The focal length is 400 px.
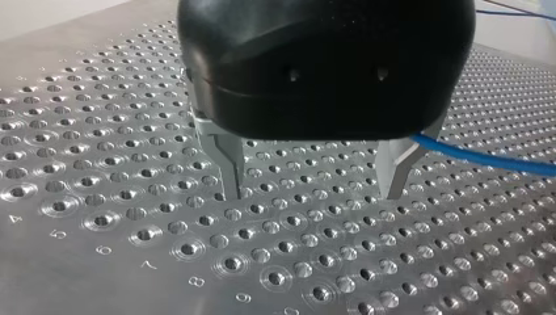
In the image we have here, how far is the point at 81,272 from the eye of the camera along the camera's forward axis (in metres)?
0.152

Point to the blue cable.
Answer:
[484, 158]

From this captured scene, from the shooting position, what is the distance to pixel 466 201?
0.259 metres

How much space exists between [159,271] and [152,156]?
81mm

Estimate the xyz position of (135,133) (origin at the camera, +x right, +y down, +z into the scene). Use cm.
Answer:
(-8.7, -2.2, 23.6)

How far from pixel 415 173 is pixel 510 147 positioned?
13.2cm

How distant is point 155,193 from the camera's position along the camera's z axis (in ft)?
0.653

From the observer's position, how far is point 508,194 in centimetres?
28.4

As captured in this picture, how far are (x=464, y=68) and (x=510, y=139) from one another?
20.6 centimetres

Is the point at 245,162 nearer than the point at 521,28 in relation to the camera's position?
Yes

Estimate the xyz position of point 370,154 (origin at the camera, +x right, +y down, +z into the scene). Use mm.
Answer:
(62, -11, 281)

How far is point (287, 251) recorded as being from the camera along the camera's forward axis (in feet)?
0.616

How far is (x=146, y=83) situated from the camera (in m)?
0.291

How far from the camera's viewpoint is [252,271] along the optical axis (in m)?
0.172

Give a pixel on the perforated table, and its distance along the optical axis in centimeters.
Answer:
(99, 163), 20.7 centimeters

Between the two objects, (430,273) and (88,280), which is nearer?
(88,280)

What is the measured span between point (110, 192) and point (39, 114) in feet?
0.263

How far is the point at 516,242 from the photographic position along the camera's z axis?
235mm

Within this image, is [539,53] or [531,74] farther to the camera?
[539,53]
